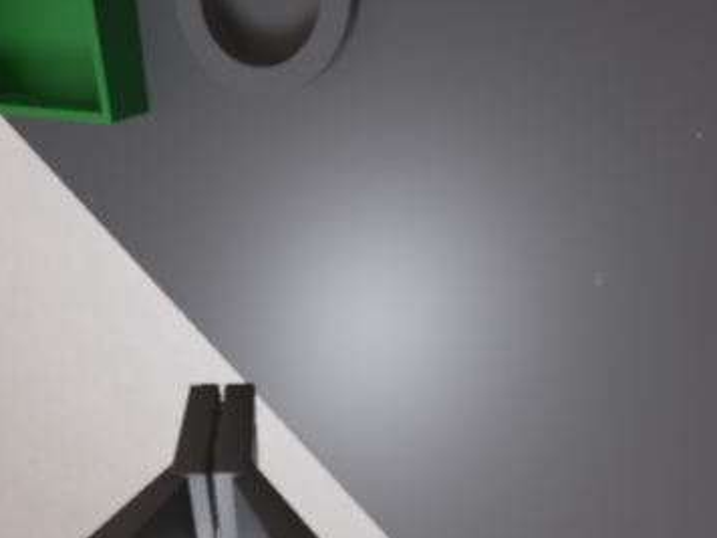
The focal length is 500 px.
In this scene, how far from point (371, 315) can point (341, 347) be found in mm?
42

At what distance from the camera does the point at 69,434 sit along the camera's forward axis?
1936mm

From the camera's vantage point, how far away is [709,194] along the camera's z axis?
0.31m

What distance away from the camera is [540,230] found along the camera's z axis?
1.098 ft

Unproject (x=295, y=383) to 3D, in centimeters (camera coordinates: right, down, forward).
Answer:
(-6.1, 10.4, 43.7)

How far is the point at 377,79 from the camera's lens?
31.4cm

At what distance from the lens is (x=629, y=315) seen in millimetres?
347

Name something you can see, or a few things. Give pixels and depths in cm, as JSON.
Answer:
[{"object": "tray", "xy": [39, 39], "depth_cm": 34.3}]

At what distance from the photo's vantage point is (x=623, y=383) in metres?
0.37

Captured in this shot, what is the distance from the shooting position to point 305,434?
462mm

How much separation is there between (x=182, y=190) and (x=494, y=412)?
300 millimetres

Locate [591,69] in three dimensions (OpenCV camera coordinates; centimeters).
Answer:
(12.0, -10.6, 29.2)

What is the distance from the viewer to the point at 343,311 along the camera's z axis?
393 millimetres
